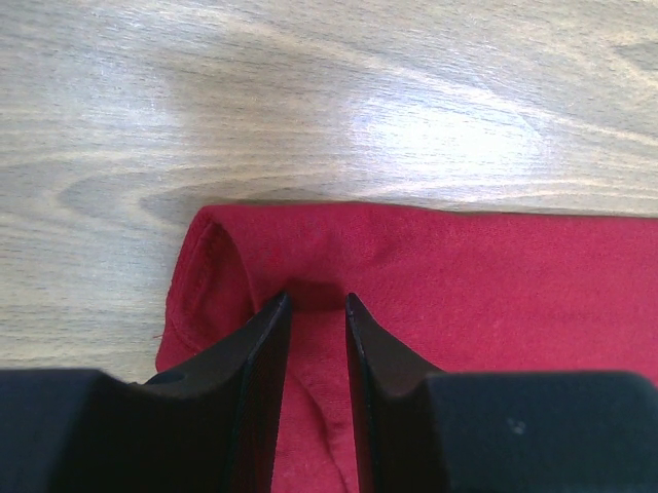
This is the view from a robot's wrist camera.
As the crow flies, the shirt located at 494,288 to the spot at pixel 485,61 is 90 millimetres.
The spot at pixel 346,159 has a depth from the camera of 143 millimetres.
Going straight from the spot at pixel 50,163 to the spot at pixel 579,195 covers 198 millimetres.
The difference in camera distance, the spot at pixel 557,361 minus the spot at pixel 50,163, is 72 millimetres.
